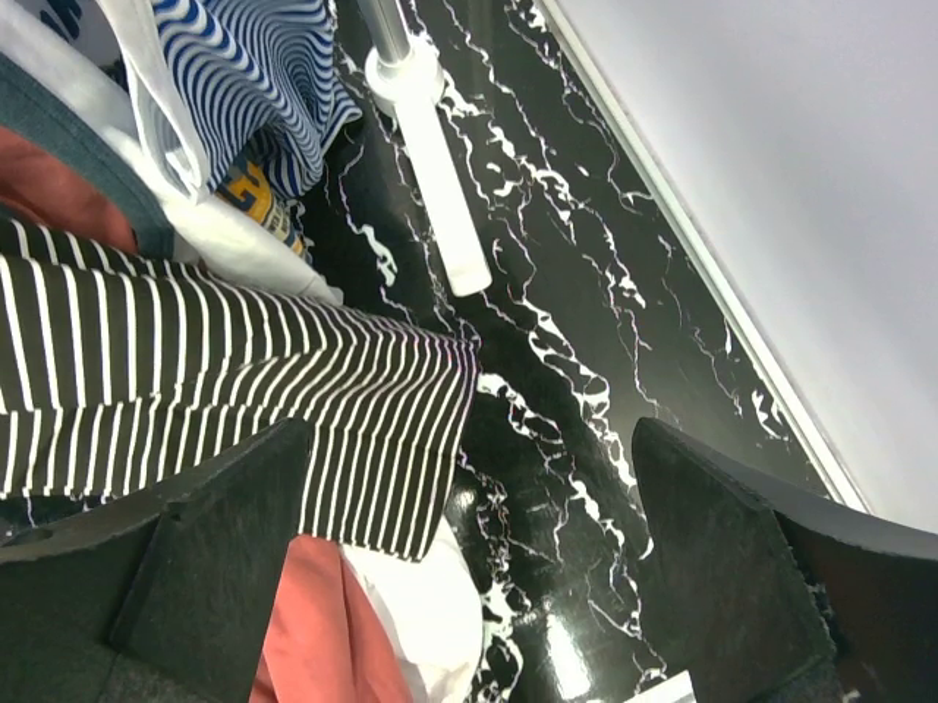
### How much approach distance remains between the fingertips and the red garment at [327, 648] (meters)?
Approx. 0.006 m.

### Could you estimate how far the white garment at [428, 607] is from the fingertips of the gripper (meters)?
Approx. 0.277 m.

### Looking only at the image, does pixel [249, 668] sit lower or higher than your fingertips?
Lower.

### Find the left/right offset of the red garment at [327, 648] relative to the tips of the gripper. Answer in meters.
0.086 m to the left.

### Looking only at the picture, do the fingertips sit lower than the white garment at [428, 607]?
No.

